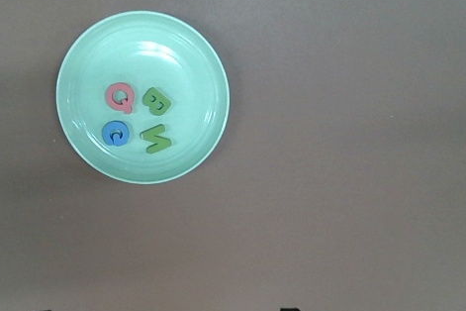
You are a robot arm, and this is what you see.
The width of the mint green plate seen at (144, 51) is 19.7 cm.
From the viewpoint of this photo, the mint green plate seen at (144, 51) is 44.3 cm away.
